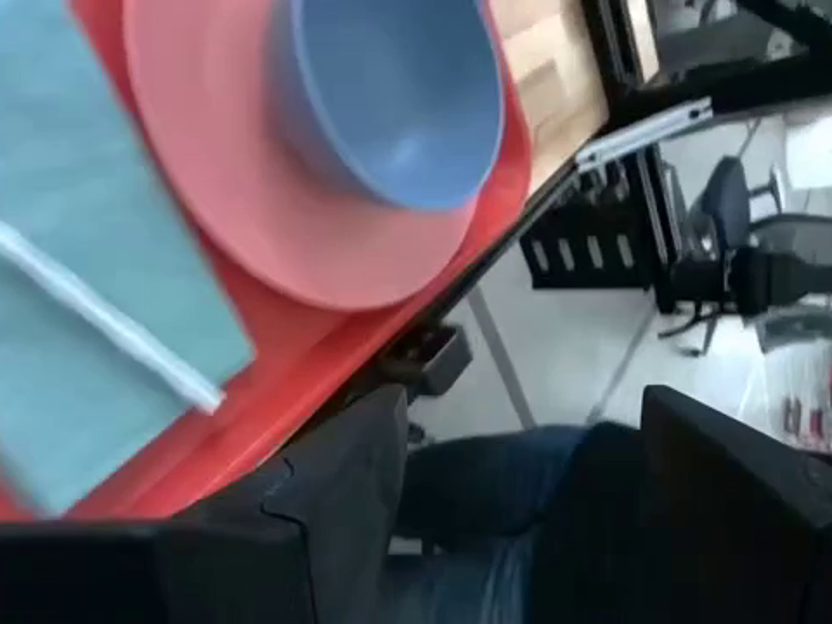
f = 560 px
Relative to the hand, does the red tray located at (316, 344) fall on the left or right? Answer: Left.
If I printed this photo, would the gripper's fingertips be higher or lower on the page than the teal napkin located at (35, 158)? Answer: The gripper's fingertips are lower in the photo.
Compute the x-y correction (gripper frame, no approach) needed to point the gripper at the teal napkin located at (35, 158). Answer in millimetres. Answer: You'd move 192 mm left and 39 mm up.
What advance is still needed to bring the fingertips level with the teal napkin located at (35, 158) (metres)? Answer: About 0.137 m along the axis.
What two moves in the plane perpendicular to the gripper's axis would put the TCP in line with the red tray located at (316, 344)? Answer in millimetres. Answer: You'd move 111 mm left and 77 mm down.
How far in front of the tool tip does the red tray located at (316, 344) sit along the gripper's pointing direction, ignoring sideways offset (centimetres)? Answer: Something like 21.7 cm.
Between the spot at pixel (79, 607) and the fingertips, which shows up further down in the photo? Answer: In the photo, the spot at pixel (79, 607) appears further down.
